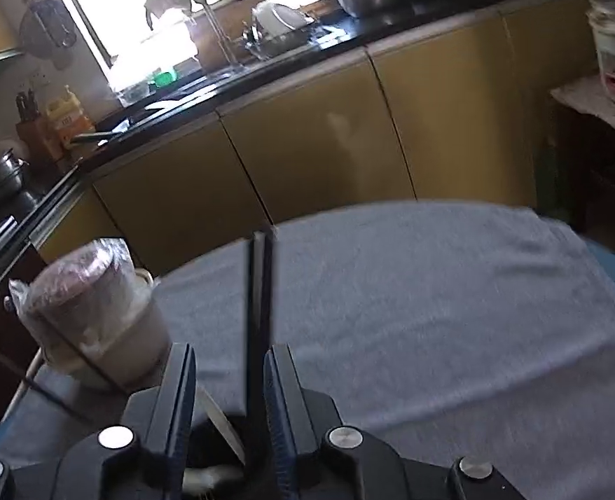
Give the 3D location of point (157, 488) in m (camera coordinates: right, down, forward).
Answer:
(-0.027, 0.046, 0.070)

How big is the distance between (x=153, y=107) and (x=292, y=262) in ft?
2.93

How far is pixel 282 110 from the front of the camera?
1.06m

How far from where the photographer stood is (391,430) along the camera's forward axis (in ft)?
1.11

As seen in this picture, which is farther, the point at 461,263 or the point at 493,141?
the point at 493,141

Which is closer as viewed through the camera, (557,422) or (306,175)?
(557,422)

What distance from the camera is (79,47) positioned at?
137.7 cm

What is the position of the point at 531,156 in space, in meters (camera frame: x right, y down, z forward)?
(0.710, -0.278, 1.190)

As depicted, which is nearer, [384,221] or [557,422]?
[557,422]

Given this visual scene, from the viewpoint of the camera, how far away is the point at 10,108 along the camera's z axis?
1.42m

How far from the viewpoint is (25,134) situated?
4.495 feet

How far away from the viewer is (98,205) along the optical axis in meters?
1.11

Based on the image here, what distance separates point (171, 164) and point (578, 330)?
1031 millimetres

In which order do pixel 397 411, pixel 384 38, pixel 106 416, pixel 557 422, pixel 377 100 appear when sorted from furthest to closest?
pixel 377 100 > pixel 384 38 > pixel 106 416 > pixel 397 411 > pixel 557 422

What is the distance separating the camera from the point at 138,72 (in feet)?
5.00

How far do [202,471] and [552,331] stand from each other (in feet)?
1.05

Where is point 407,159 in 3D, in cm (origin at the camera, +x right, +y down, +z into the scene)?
(28.4, -24.8, 116.6)

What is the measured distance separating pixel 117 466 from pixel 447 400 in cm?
32.7

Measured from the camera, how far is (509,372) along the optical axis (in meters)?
0.34

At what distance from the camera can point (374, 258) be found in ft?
1.78

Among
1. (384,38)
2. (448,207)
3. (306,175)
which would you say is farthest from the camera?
(306,175)

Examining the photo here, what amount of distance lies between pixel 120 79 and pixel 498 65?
1.38 meters

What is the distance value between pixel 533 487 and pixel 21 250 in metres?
0.93
